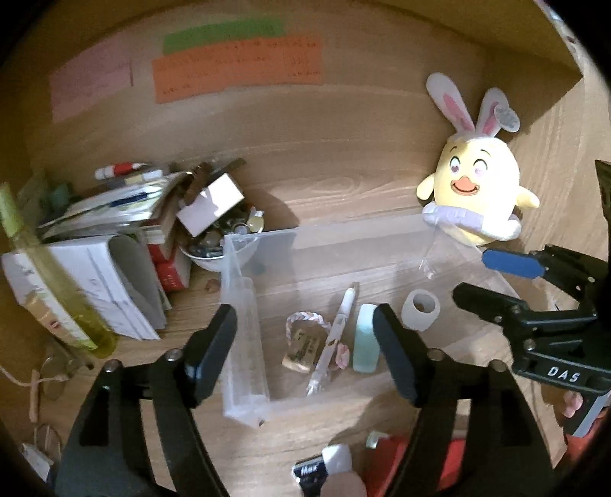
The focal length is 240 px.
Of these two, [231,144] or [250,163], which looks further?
[250,163]

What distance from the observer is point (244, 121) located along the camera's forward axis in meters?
0.252

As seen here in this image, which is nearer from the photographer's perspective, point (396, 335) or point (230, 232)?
point (396, 335)

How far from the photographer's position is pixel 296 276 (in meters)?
0.271

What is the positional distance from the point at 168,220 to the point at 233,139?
12.8 cm

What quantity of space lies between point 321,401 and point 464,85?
1.579 feet

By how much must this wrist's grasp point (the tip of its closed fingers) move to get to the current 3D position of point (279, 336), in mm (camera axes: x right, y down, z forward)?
(-25, 53, 89)

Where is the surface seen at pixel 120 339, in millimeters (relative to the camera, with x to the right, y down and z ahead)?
(-220, 109, 199)

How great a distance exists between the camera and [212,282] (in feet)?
0.896

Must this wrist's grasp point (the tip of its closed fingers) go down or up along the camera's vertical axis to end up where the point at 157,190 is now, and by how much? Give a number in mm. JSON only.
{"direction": "up", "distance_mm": 85}

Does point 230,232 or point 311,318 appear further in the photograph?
point 230,232

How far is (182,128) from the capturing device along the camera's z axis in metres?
0.233

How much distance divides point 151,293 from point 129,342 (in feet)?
0.252

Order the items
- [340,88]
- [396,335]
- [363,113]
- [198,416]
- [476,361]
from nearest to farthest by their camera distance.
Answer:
[396,335]
[198,416]
[476,361]
[340,88]
[363,113]

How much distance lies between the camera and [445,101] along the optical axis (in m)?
0.263

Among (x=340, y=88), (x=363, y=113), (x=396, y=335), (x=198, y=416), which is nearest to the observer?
(x=396, y=335)

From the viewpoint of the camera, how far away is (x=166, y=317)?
0.759 feet

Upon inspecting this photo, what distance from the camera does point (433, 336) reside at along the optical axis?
0.211 metres

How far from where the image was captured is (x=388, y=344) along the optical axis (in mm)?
90

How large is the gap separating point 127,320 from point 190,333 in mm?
72

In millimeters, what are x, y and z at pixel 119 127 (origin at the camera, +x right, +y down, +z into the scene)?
(-234, -151, 197)

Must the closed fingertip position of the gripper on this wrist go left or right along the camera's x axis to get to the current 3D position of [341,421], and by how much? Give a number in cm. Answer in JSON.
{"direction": "right", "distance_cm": 3.1}

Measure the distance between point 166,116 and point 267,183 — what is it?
0.549 ft

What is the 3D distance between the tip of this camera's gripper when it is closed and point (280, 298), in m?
0.132

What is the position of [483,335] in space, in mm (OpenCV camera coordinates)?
(137, 68, 133)

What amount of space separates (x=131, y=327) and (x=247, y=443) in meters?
0.164

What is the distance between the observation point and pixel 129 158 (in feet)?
0.743
